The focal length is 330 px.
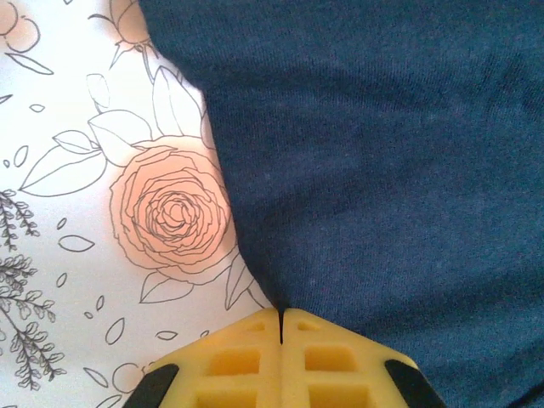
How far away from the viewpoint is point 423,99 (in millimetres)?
95

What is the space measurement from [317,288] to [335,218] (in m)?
0.021

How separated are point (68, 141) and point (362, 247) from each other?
0.088 metres

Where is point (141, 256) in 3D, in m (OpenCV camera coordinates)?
(-0.038, 0.015, 0.094)

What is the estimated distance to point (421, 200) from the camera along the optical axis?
9.5 cm

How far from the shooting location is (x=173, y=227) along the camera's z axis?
0.094m

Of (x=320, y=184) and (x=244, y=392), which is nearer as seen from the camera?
(x=244, y=392)

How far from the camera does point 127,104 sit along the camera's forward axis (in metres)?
0.091

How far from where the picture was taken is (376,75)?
3.62 inches

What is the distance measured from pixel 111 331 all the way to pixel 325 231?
0.068 meters

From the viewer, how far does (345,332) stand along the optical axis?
0.076 metres

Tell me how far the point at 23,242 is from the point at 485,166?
0.446ft

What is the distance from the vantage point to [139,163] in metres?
0.093

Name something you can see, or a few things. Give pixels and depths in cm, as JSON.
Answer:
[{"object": "navy t-shirt", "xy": [383, 152], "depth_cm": 9.5}]

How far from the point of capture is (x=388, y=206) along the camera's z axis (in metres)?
0.095

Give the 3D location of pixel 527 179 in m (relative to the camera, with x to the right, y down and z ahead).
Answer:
(0.075, -0.007, 0.097)

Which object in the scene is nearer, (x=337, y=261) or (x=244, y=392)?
(x=244, y=392)
